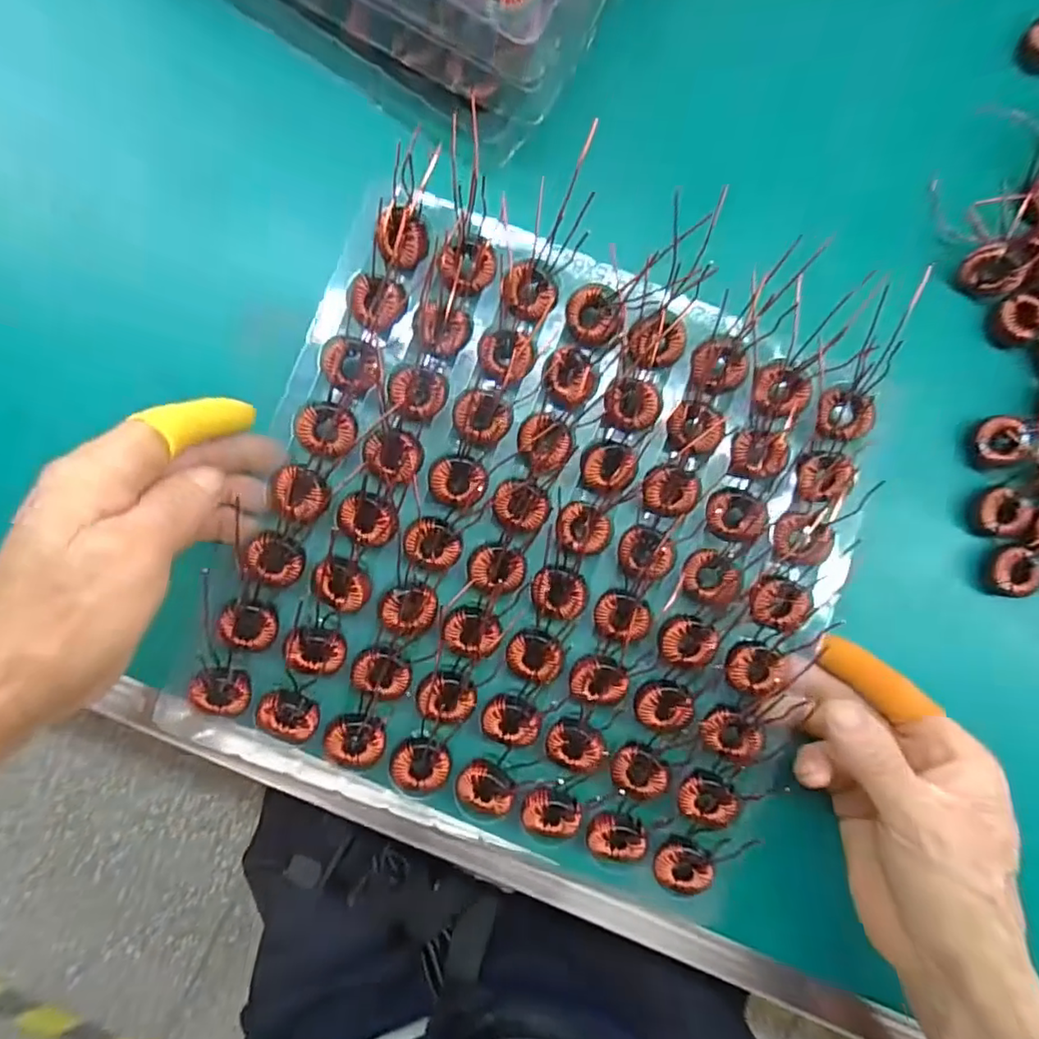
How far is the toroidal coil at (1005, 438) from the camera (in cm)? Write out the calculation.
Opposite edges: (971, 441), (1038, 441)
Real size: about 3.5 cm
Size in the image = 1038 - 971 = 67 px
Focal length: about 570 px
Depth = focal length * real size / size in the image = 570 * 3.5 / 67 = 29.8 cm
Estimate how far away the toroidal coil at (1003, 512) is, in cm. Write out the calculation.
Opposite edges: (976, 512), (1038, 512)
Real size: about 3.2 cm
Size in the image = 1038 - 976 = 62 px
Depth = focal length * real size / size in the image = 570 * 3.2 / 62 = 29.4 cm
